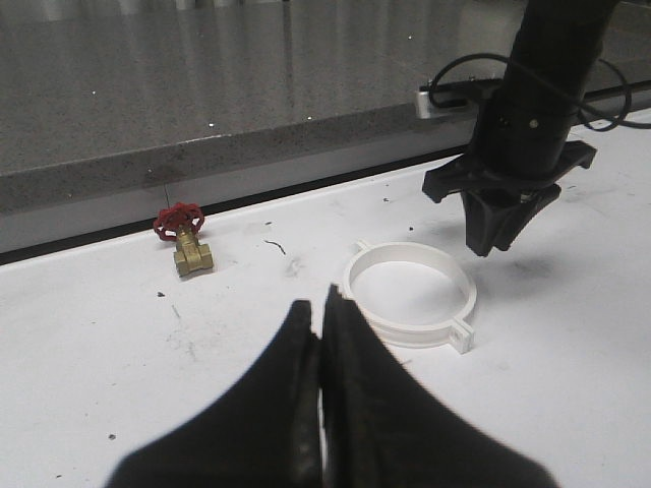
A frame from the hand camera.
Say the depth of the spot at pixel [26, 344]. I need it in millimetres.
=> 421 mm.
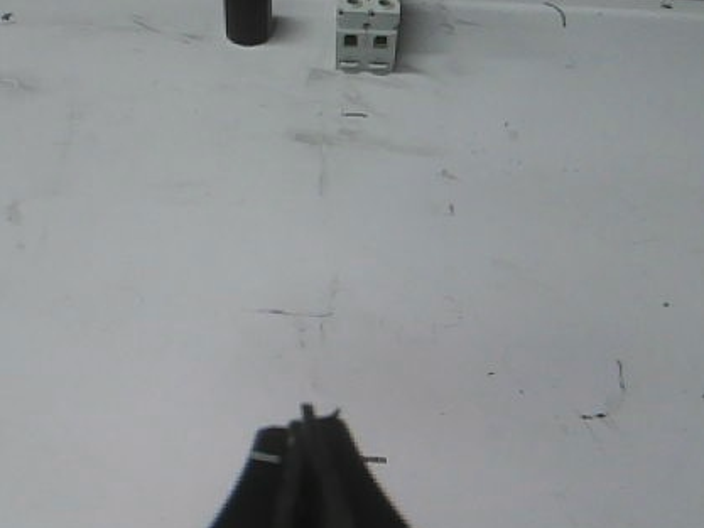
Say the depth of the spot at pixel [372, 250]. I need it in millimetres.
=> 418 mm.
